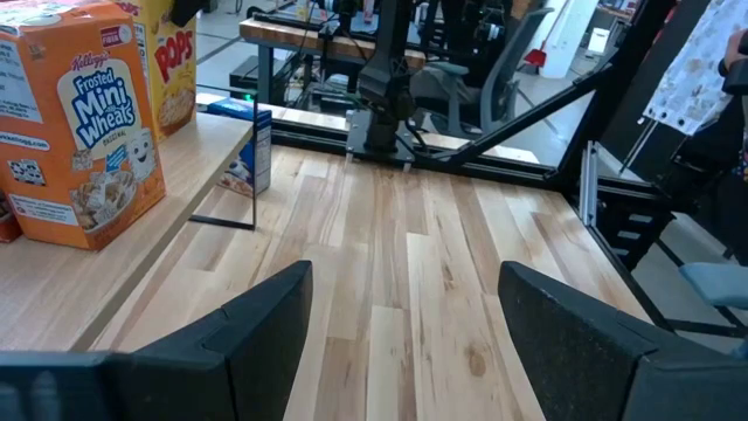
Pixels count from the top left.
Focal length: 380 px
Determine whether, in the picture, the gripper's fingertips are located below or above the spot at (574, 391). Above.
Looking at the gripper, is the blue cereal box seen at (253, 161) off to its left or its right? Left.
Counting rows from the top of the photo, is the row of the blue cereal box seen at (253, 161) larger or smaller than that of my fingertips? Smaller.
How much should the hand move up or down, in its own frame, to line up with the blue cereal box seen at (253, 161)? Down: 52 millimetres.
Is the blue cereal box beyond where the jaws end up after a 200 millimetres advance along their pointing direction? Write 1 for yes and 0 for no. 1
